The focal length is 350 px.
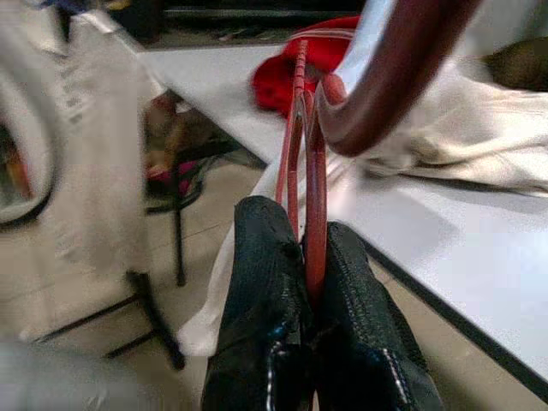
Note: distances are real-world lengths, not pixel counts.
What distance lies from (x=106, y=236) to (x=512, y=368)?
0.72 metres

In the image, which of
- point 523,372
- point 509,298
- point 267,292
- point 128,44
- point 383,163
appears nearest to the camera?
point 267,292

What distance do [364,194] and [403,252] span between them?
8.0cm

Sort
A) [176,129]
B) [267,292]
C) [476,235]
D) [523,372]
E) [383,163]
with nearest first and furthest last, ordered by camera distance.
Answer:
[267,292]
[523,372]
[476,235]
[383,163]
[176,129]

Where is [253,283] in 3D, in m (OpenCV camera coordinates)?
(-0.004, 0.015, 0.063)

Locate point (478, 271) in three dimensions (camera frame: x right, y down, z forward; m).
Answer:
(0.165, 0.056, 0.278)

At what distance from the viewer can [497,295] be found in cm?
25.9

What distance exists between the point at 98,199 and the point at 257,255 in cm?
69.4

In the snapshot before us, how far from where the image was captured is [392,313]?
0.206 ft

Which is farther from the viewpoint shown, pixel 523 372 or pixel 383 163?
pixel 383 163

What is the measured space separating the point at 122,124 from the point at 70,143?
11.4 cm

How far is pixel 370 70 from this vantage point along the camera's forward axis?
0.05 metres

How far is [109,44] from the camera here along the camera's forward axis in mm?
559

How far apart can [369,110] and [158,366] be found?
0.99m

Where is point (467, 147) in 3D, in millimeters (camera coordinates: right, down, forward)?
(213, -60, 379)

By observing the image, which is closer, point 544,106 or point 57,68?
point 544,106

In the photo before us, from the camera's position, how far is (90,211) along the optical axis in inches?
27.20

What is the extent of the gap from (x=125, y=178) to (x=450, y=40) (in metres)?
0.69

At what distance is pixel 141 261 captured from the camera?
81.6cm

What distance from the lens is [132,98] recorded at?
591 mm

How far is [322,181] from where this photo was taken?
0.08 metres

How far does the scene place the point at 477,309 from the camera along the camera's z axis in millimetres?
246

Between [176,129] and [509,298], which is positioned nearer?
[509,298]
